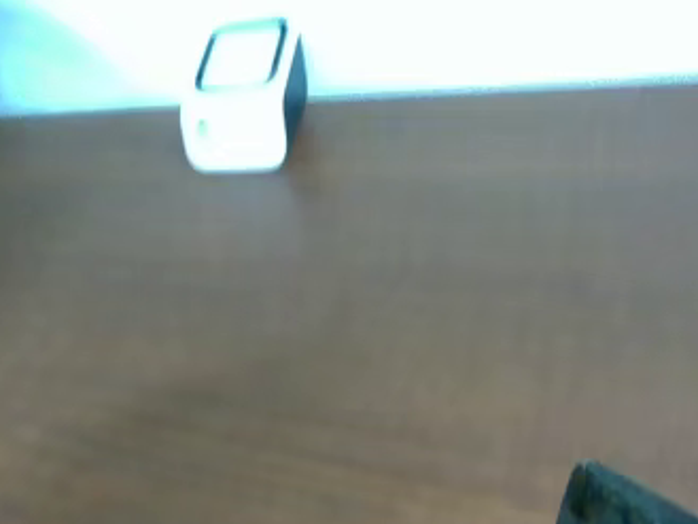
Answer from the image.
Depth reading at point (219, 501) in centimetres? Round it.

32 centimeters

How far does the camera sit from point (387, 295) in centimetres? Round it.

43 centimeters

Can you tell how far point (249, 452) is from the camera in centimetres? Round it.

34 centimeters

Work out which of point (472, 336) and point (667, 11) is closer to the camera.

point (472, 336)

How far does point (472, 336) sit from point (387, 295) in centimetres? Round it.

6 centimeters

